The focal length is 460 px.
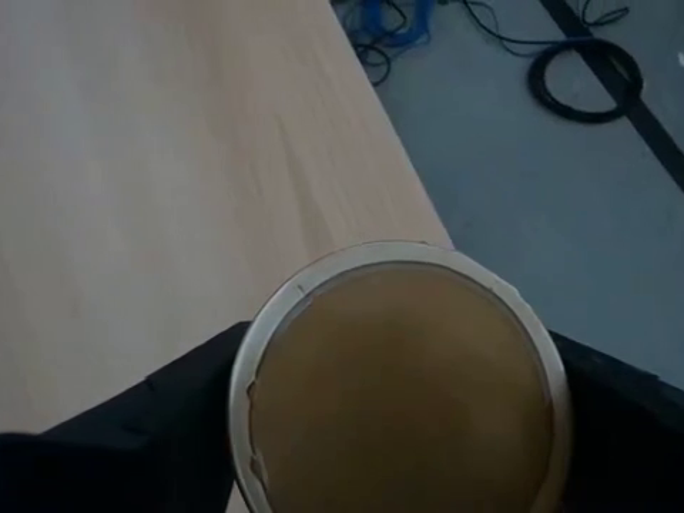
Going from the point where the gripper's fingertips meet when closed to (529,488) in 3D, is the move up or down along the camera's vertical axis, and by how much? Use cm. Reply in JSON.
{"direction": "down", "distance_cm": 2.1}

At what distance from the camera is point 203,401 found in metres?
0.073

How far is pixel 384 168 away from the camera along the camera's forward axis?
8.66 inches

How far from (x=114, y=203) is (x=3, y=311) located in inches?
8.16

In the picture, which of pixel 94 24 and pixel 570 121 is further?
pixel 570 121

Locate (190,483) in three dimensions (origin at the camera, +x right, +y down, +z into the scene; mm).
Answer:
(-23, 34, 69)

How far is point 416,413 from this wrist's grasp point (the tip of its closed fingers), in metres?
0.031

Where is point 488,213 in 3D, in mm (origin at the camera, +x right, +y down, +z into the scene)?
(388, -116, 1230)

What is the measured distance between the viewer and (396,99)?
132.6 cm

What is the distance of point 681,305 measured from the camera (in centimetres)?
116.1

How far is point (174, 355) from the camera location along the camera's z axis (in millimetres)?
195

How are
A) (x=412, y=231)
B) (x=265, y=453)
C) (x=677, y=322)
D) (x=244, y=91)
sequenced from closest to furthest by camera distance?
(x=265, y=453) → (x=412, y=231) → (x=244, y=91) → (x=677, y=322)

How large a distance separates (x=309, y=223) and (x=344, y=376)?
13.8 centimetres

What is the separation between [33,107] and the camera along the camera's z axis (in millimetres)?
229

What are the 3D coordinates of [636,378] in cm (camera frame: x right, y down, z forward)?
(4.7, 1.9, 7.3)

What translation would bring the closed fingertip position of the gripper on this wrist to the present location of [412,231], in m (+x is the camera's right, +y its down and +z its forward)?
(0.022, -0.030, 0.102)

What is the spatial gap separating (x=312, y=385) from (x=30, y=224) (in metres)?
0.196

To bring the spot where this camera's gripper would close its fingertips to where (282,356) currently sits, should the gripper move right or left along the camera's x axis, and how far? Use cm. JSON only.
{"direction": "left", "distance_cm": 2.0}

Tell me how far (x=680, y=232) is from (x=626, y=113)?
1.217 ft

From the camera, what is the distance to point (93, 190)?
0.217 m

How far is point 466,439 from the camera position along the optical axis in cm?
7.9

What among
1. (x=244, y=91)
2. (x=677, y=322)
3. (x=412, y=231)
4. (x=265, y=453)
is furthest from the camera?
(x=677, y=322)

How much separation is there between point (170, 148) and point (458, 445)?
0.197 m

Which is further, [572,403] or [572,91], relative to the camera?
[572,91]

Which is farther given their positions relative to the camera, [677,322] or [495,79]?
[495,79]

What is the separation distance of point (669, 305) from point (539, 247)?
0.350 metres

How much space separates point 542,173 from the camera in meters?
1.259
